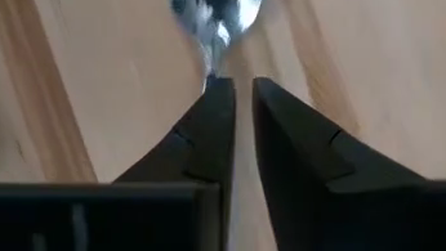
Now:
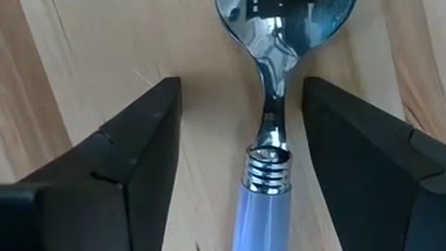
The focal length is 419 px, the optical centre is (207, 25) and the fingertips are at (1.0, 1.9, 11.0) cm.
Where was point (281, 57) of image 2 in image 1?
[217, 41]
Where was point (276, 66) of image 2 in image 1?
[214, 46]
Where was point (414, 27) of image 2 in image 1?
[306, 20]
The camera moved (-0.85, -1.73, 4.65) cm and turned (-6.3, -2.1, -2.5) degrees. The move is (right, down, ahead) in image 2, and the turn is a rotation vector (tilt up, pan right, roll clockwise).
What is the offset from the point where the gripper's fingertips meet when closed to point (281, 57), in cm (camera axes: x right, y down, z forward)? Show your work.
Match in image 1: (217, 41)
Lens distortion: small
Corrected for the turn = (217, 41) rotated by (6.3, 2.1, 2.5) degrees = (233, -4)
Disparity in y = -4 − 57 = -61 px
Pixels from centre = -4 − 25 = -29 px
Depth = (focal length × move down − pixels from centre × move ahead) / disparity = (419 × (-1.73) − (-29) × 4.65) / (-61) = (-724.87 − (-134.85)) / (-61) = -590.02 / (-61) = 9.7 cm
Right of the camera = (x − centre x) × depth / focal length = (281 − 207) × 9.7 / 419 = 1.7 cm
Down from the camera = (y − centre y) × depth / focal length = (57 − 25) × 9.7 / 419 = 0.7 cm
Offset = (right, down, depth) − fingertips = (1.7, 0.7, 9.7) − (1.0, 1.9, 11.0) = (0.7, -1.2, -1.3) cm
If I closed now, would that point be between the fingertips? maybe
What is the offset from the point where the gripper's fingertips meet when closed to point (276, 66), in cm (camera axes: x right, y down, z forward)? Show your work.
Match in image 1: (214, 46)
Lens distortion: small
Corrected for the turn = (214, 46) rotated by (6.3, 2.1, 2.5) degrees = (229, 1)
Disparity in y = 1 − 66 = -65 px
Pixels from centre = 1 − 25 = -24 px
Depth = (focal length × move down − pixels from centre × move ahead) / disparity = (419 × (-1.73) − (-24) × 4.65) / (-65) = (-724.87 − (-111.6)) / (-65) = -613.27 / (-65) = 9.4 cm
Right of the camera = (x − centre x) × depth / focal length = (276 − 207) × 9.4 / 419 = 1.5 cm
Down from the camera = (y − centre y) × depth / focal length = (66 − 25) × 9.4 / 419 = 0.9 cm
Offset = (right, down, depth) − fingertips = (1.5, 0.9, 9.4) − (1.0, 1.9, 11.0) = (0.5, -1.0, -1.6) cm
If I closed now, would that point be between the fingertips? maybe
